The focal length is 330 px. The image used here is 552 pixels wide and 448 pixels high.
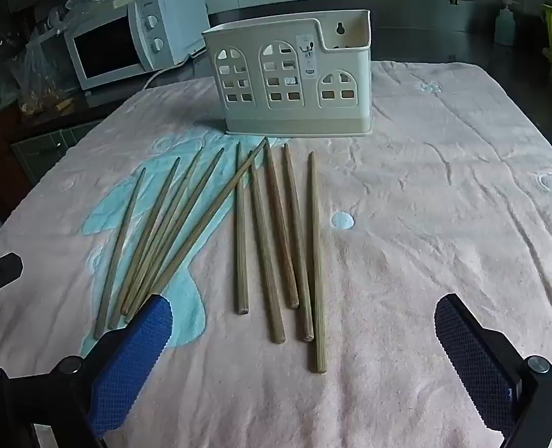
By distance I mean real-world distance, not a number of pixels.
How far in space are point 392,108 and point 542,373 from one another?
415 mm

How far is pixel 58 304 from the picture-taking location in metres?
0.253

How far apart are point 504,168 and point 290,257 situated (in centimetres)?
24.4

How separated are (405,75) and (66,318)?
1.985 feet

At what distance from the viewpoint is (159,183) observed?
1.201 ft

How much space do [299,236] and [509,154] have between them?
0.259 metres

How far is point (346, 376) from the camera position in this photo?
176 millimetres

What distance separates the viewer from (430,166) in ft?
0.979

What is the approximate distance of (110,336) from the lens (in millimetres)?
82

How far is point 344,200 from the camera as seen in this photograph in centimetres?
28.7

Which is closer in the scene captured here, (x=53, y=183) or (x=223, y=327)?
(x=223, y=327)

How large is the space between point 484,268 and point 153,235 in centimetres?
29.3

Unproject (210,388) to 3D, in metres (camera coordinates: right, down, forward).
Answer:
(-0.043, 0.105, 0.185)

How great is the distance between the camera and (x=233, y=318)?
222mm

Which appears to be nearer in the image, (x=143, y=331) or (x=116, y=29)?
(x=143, y=331)

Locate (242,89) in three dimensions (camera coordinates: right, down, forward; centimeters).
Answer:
(-4.2, -16.2, 36.9)

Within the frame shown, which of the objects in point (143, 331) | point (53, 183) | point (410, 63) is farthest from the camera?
point (410, 63)

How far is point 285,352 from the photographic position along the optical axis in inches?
7.75

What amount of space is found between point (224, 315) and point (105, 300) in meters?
0.115

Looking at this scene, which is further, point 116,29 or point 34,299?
point 116,29

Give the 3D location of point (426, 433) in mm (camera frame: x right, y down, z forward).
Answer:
(80, 118, 138)

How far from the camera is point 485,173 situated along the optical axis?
27.7cm

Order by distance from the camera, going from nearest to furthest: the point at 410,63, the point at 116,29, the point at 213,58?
the point at 213,58 < the point at 410,63 < the point at 116,29
